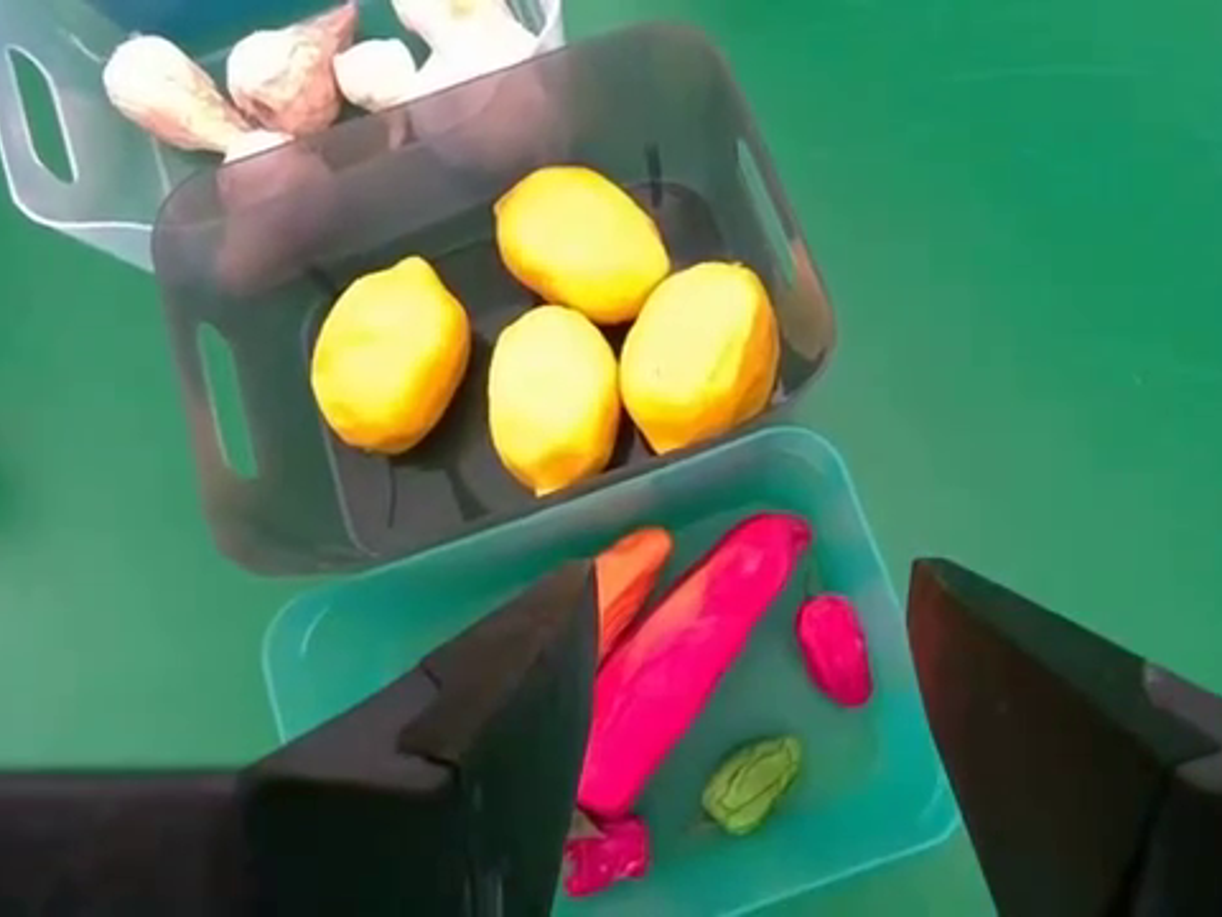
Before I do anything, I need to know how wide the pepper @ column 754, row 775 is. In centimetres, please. 2.1 cm or so.
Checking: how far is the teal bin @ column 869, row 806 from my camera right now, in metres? About 0.295 m.
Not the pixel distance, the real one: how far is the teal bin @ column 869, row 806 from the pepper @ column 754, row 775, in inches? Best guess: 1.7 in.
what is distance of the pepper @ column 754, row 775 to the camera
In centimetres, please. Its depth is about 28.8 cm.
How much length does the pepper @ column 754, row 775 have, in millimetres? Roughly 36 mm at its longest.
